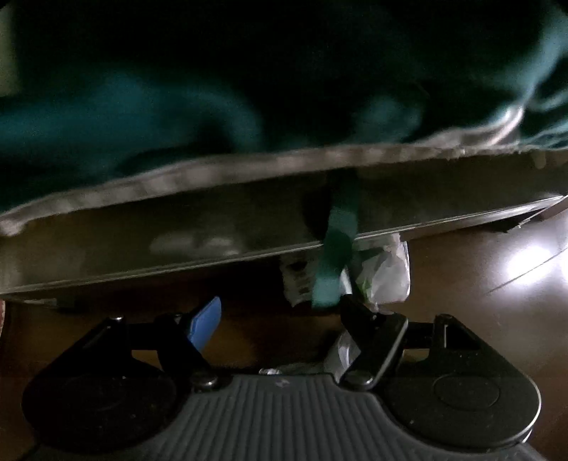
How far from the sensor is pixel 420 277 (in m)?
0.228

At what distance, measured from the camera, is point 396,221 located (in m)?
0.136

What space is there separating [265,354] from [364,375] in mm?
143

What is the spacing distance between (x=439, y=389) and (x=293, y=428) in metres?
0.037

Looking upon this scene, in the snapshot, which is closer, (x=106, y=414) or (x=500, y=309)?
(x=106, y=414)

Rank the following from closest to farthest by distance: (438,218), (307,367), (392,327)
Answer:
(392,327)
(438,218)
(307,367)

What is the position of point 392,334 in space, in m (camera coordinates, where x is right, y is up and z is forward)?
(0.038, -0.034, 0.082)

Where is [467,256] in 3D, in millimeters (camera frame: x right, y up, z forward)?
(199, -21, 234)

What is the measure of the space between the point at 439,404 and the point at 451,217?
0.127 meters

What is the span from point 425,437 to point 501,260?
301 millimetres

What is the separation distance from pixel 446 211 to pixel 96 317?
297mm

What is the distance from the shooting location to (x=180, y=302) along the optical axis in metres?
0.206

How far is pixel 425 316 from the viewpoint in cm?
21.7

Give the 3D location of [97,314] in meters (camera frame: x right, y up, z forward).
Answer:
(-0.175, -0.073, 0.200)

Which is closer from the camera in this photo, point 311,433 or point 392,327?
point 311,433

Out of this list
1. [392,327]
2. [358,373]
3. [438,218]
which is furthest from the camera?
[438,218]

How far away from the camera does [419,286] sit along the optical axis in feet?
0.740

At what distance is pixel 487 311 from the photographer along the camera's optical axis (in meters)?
0.219

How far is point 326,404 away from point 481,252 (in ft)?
0.923

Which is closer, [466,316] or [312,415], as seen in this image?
[312,415]

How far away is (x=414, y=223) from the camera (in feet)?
0.448

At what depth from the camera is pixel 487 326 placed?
215mm

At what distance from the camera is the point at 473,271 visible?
0.756ft
